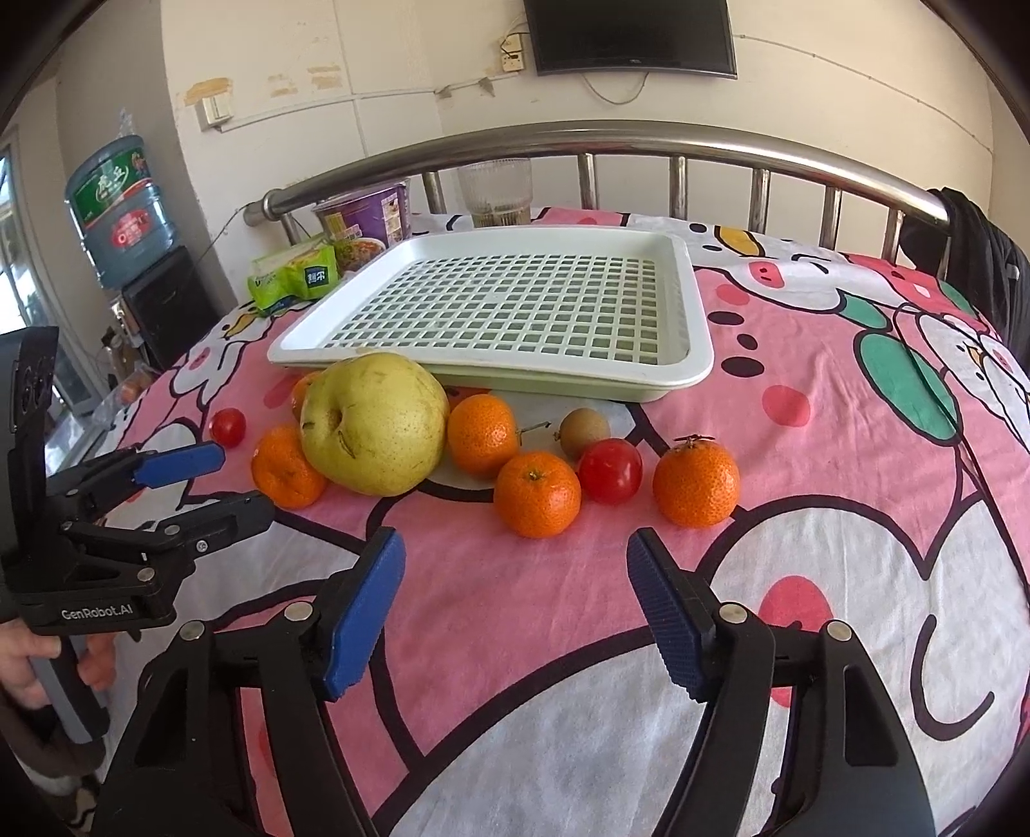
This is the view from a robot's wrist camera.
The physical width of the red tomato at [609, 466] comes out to 3 cm.
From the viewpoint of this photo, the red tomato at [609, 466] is 16 cm away.
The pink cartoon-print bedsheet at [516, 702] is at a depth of 12 cm.
